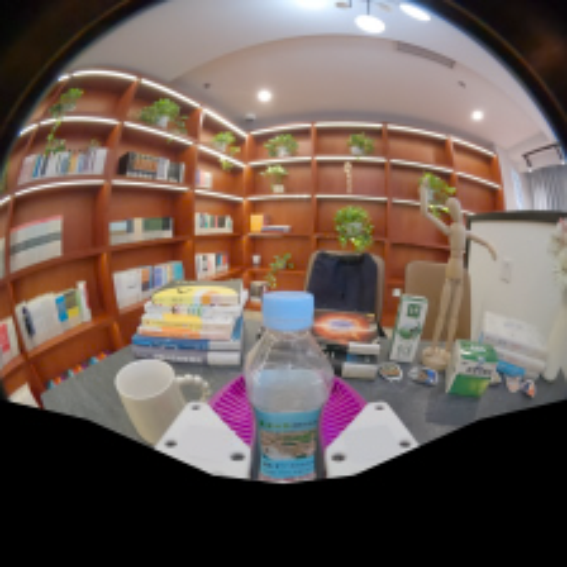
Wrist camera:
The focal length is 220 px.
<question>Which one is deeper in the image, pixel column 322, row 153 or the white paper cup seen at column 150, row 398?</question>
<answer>pixel column 322, row 153</answer>
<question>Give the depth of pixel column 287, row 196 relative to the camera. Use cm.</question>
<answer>228</answer>
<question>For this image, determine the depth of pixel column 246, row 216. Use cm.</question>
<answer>248</answer>
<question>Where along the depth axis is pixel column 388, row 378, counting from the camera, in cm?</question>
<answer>33</answer>
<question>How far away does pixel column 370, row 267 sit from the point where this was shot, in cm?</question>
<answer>91</answer>
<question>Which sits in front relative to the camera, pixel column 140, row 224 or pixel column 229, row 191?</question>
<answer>pixel column 140, row 224</answer>
